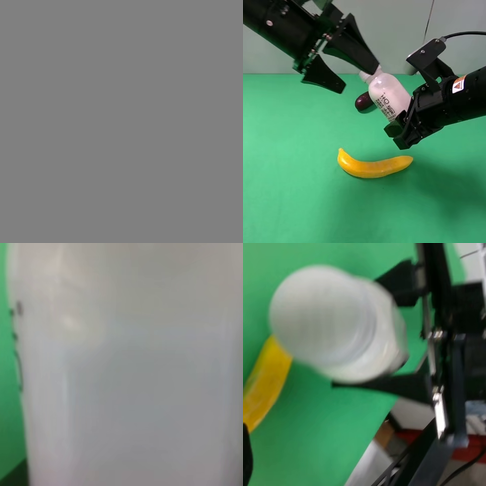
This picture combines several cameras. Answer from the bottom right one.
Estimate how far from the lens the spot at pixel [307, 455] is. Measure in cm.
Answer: 38.4 cm
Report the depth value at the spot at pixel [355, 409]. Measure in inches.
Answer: 17.7 in
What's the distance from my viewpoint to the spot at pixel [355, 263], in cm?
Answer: 45.0 cm
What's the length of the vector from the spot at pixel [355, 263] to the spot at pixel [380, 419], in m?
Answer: 0.240 m
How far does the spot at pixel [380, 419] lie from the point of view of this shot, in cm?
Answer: 48.8 cm
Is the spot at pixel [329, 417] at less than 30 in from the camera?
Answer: Yes
